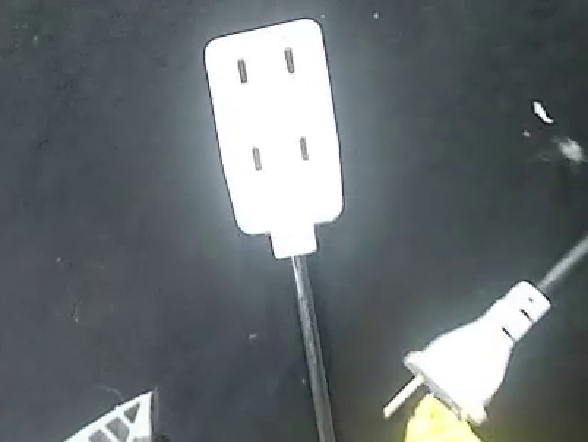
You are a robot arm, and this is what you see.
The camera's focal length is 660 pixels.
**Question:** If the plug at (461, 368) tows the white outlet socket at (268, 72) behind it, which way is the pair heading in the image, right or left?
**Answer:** right

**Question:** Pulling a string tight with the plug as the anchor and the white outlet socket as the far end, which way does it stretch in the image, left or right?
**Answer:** left

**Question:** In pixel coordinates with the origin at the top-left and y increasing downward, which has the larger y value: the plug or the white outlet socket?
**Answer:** the plug

